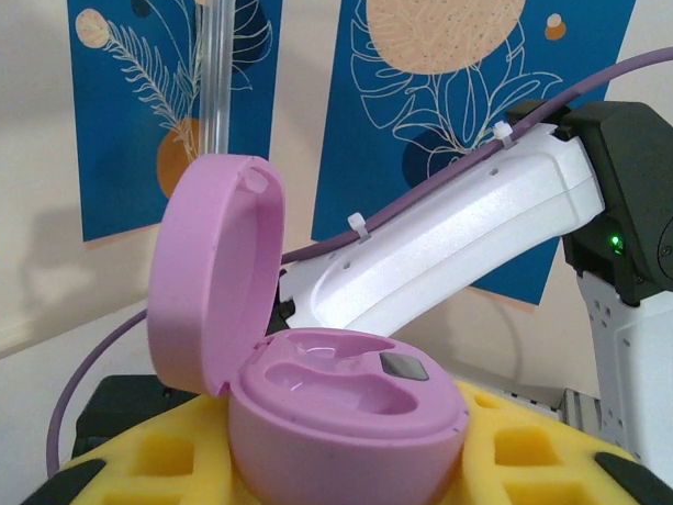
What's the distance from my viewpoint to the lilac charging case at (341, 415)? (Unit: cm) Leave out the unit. 6.6
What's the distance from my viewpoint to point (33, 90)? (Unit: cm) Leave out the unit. 55.6
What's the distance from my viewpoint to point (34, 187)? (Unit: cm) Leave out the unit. 58.8
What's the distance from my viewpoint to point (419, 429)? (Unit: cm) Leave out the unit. 6.6
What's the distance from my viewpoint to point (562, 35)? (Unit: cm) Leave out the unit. 58.3
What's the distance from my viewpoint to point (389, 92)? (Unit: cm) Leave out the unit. 70.3
